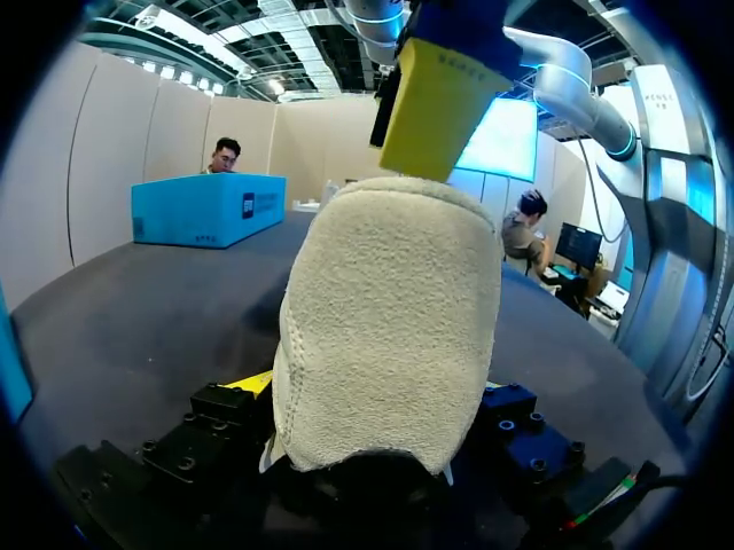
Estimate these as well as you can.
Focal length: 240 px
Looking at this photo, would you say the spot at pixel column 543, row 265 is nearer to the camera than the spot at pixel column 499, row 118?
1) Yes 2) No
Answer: 2) No
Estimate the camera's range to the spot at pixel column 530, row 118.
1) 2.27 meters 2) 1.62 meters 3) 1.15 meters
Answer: 3) 1.15 meters
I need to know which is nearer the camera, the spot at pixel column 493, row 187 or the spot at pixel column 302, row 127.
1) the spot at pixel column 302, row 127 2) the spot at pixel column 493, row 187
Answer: 2) the spot at pixel column 493, row 187
